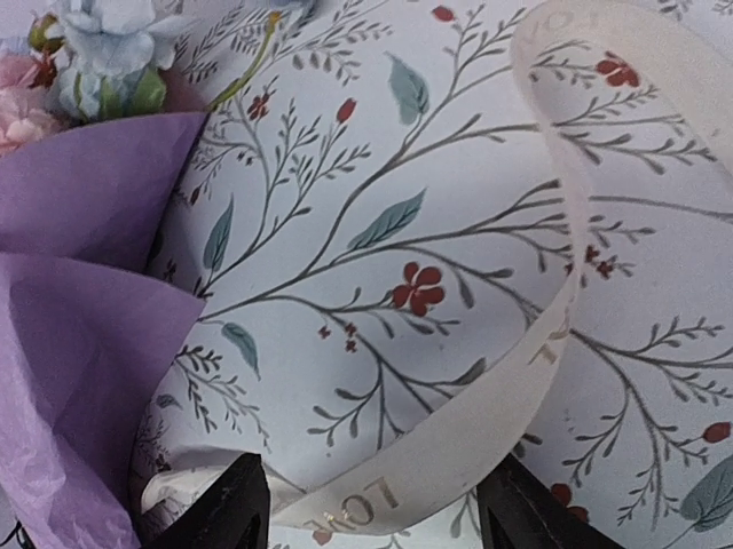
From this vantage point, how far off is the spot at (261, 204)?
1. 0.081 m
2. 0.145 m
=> 2.
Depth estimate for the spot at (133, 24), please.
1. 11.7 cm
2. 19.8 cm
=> 1.
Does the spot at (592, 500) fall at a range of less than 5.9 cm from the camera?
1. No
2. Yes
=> 1.
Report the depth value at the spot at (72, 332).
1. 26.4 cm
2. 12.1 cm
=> 2.
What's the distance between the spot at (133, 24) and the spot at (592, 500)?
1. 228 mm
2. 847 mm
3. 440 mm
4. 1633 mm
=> 1.
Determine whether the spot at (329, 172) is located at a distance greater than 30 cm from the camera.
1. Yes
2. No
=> 2.
